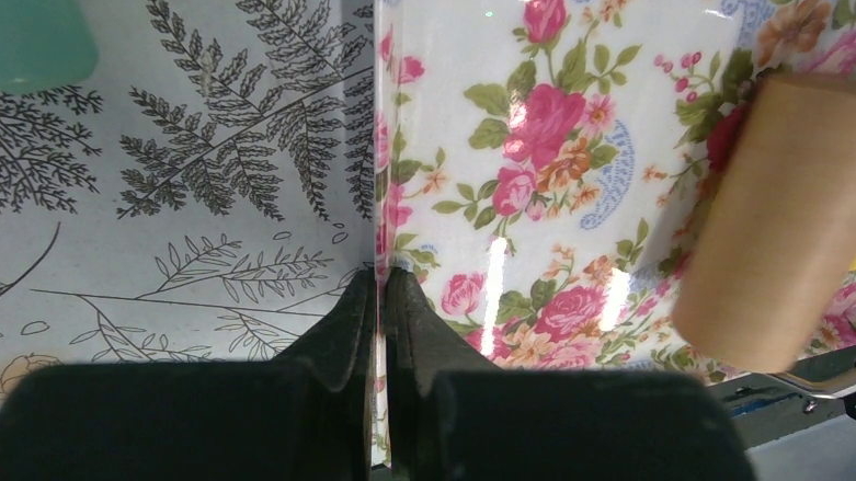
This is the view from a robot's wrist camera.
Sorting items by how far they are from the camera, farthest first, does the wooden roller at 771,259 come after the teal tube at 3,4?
No.
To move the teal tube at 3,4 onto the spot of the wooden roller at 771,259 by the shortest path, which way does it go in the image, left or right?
Right.
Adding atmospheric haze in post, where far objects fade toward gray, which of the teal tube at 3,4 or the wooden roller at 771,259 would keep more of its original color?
The teal tube.
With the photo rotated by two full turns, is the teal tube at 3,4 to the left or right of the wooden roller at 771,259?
Left.
